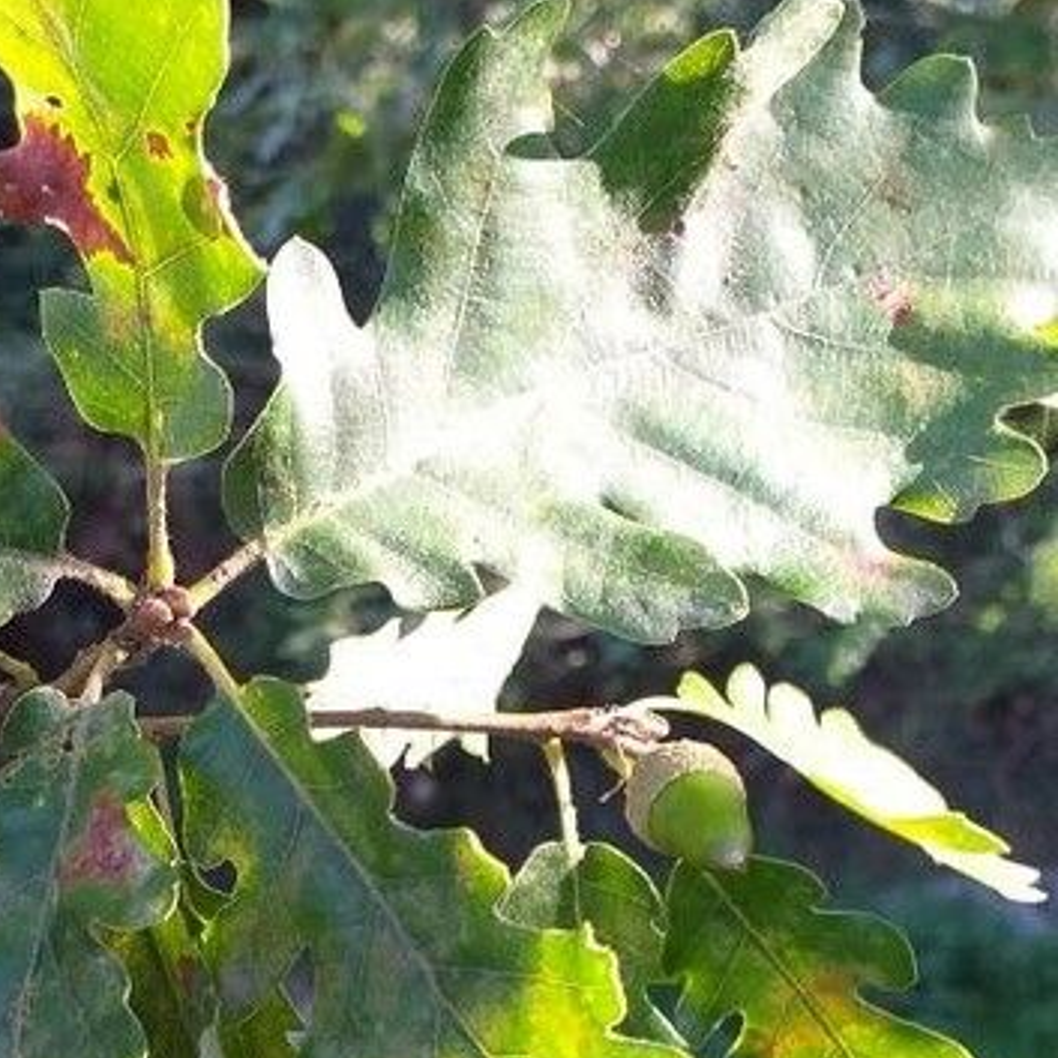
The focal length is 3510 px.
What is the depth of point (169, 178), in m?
0.363
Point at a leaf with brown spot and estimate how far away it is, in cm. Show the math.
Pixel: (669, 340)
Opposite edges: (232, 472), (1047, 226)
Span in the image = √((1047 − 232)² + (472 − 226)²) = 851 px
Physical span ≈ 9.2 cm
Depth = focal length × physical span / span in the image = 3510 × 9.2 / 851 = 37.9 cm
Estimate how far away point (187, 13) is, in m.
0.357
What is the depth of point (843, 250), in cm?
38.6
